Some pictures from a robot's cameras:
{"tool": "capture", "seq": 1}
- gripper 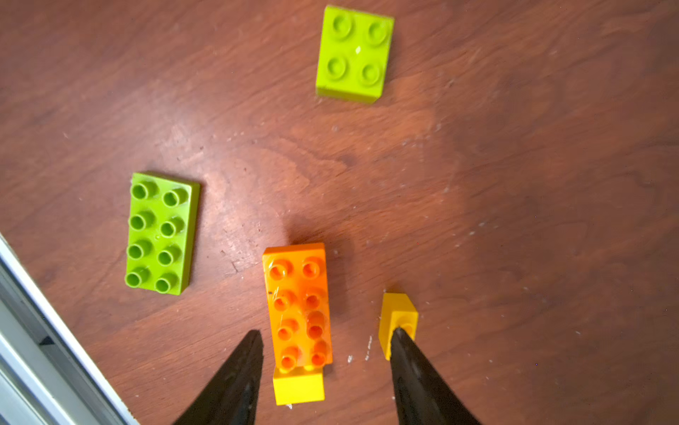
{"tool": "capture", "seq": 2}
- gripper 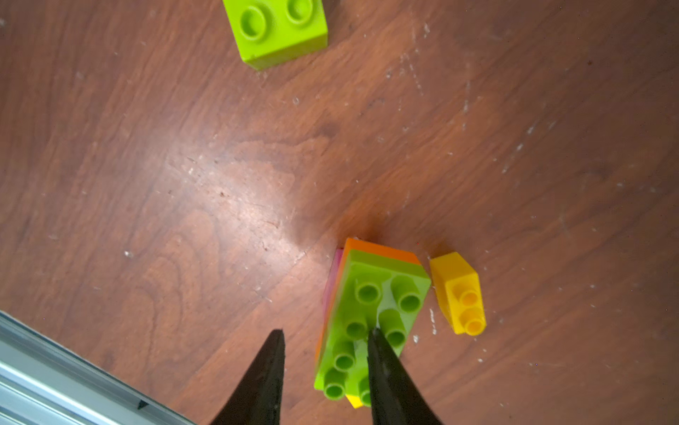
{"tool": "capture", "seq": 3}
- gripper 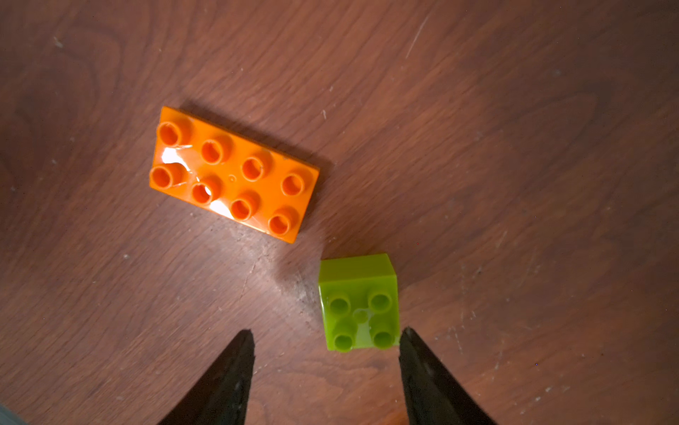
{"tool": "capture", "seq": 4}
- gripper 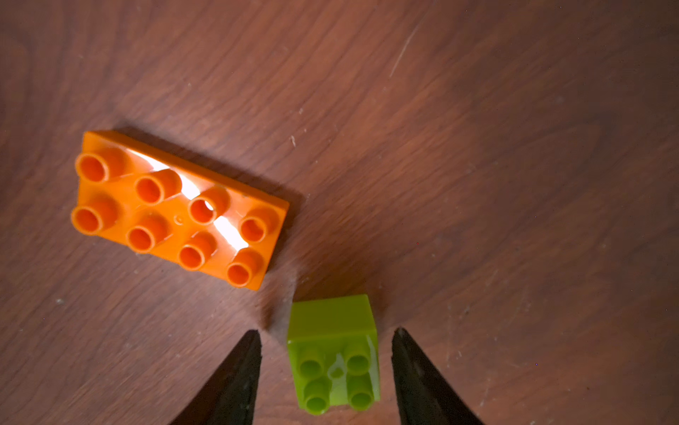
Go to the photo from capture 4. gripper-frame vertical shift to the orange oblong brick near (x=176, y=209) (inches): 2 up
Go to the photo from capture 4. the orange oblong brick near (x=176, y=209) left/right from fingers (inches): 2 left
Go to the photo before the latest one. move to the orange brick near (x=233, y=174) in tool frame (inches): 2 left, 2 up and 1 forward
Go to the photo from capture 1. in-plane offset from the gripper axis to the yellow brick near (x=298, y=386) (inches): 1 left and 3 down
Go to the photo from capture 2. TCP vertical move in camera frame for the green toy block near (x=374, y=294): up
